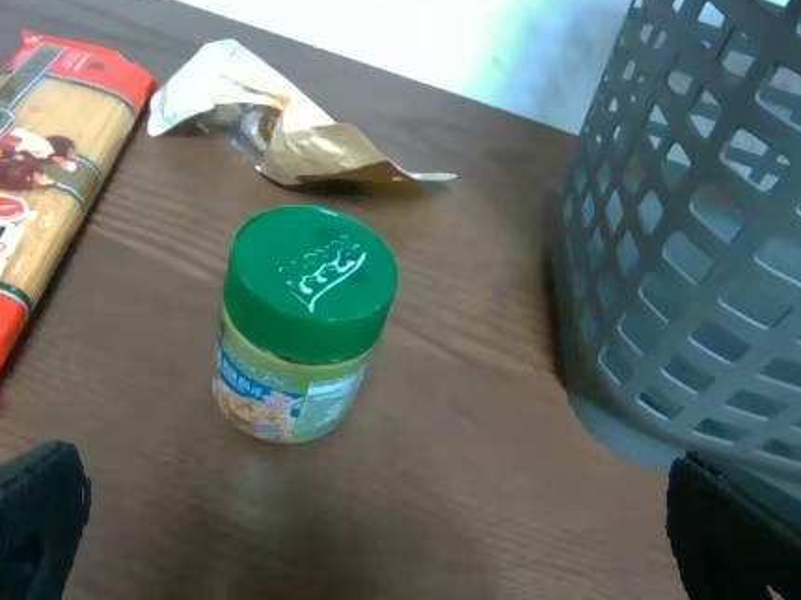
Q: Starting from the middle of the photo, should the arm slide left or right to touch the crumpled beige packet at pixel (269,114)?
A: left
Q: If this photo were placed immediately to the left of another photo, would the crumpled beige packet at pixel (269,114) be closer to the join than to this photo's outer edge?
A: no
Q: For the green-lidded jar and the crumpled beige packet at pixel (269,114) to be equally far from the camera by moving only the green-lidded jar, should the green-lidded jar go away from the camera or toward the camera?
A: away from the camera
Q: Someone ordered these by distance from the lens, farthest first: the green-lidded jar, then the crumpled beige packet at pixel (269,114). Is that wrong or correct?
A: wrong
